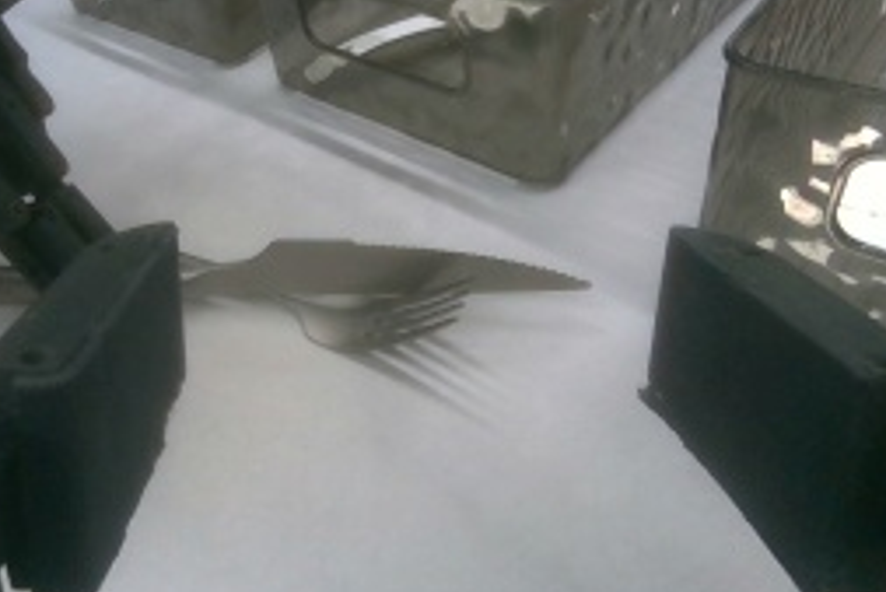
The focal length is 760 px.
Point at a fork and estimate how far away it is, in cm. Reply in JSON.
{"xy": [362, 327], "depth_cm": 24.3}
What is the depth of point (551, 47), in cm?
24.0
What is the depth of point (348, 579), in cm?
18.5
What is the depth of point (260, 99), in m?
0.355
